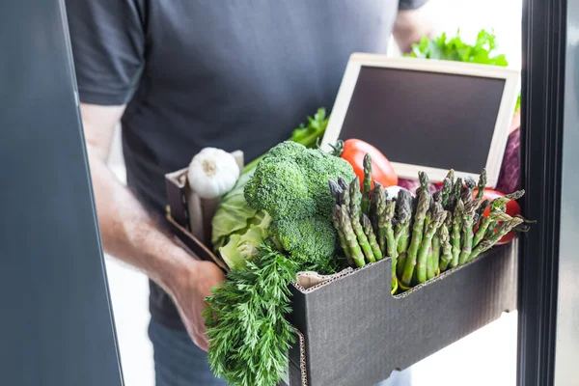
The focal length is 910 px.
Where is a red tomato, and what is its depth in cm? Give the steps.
Position in the image: (377, 162)
Edges: (344, 142), (397, 183)
Size in pixels = sqrt((397 - 344)**2 + (183 - 142)**2) = 67 px
Actual size ~ 8.2 cm
Depth = focal length * actual size / size in pixels = 910 * 8.2 / 67 = 111.4 cm
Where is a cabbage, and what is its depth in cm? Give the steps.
Position in the image: (237, 226)
Edges: (234, 267), (243, 174)
Size in pixels = sqrt((243 - 234)**2 + (267 - 174)**2) = 93 px
Actual size ~ 11.3 cm
Depth = focal length * actual size / size in pixels = 910 * 11.3 / 93 = 110.6 cm
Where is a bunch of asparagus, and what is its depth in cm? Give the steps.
Position in the image: (420, 224)
Edges: (335, 224), (522, 224)
Size in pixels = 522 - 335 = 187 px
Actual size ~ 20.1 cm
Depth = focal length * actual size / size in pixels = 910 * 20.1 / 187 = 97.8 cm
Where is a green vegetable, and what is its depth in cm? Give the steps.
Position in the image: (298, 200)
Edges: (285, 142), (322, 269)
Size in pixels = sqrt((322 - 285)**2 + (269 - 142)**2) = 132 px
Actual size ~ 14.2 cm
Depth = focal length * actual size / size in pixels = 910 * 14.2 / 132 = 97.9 cm
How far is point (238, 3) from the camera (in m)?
1.345
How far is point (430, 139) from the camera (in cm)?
115.3
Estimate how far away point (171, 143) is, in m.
1.450
